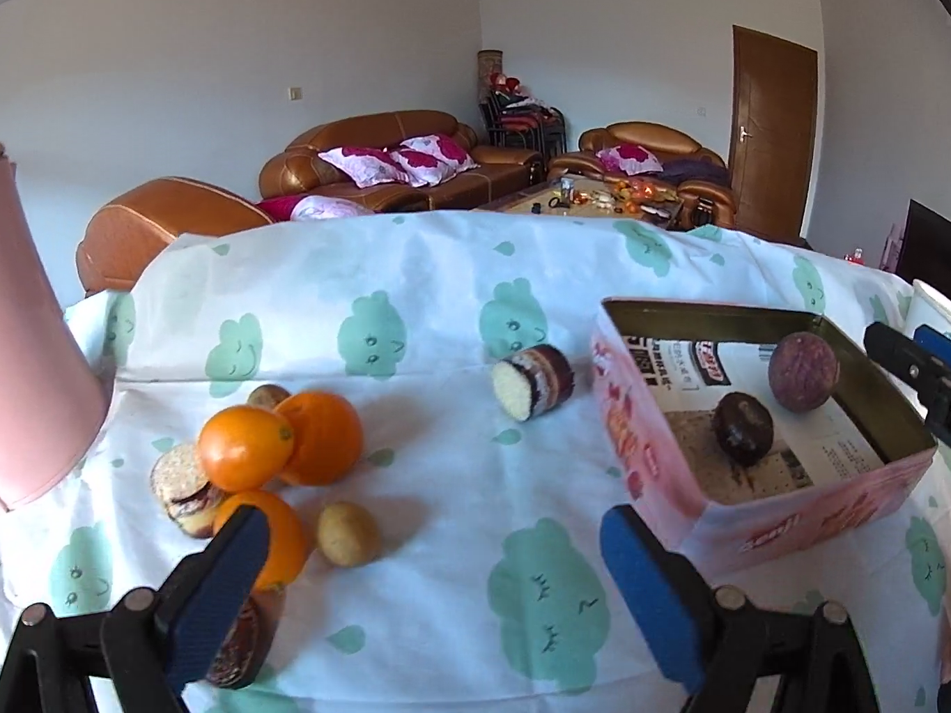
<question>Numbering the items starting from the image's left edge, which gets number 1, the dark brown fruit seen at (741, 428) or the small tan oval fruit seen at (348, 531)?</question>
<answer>the small tan oval fruit</answer>
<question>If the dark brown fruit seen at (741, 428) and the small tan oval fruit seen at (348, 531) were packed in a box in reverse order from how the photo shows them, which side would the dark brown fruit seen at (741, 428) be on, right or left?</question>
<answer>left</answer>
